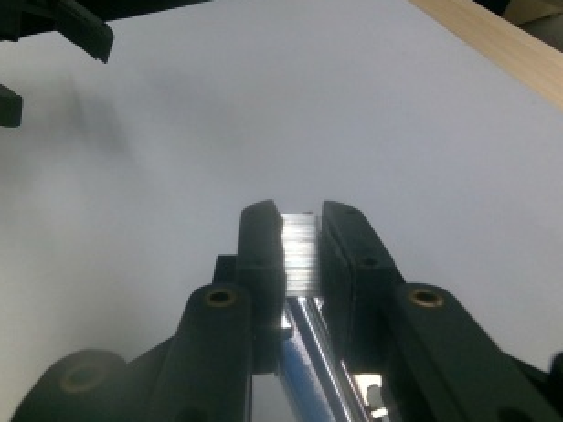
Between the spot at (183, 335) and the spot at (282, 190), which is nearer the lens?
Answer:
spot at (183, 335)
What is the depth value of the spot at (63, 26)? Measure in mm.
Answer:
252
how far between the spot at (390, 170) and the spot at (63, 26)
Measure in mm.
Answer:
234
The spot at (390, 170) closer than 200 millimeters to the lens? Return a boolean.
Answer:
False
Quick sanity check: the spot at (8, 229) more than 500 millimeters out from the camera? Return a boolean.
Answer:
False
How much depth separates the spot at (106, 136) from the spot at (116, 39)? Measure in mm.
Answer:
98
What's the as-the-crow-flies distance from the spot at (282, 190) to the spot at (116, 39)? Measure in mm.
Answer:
270
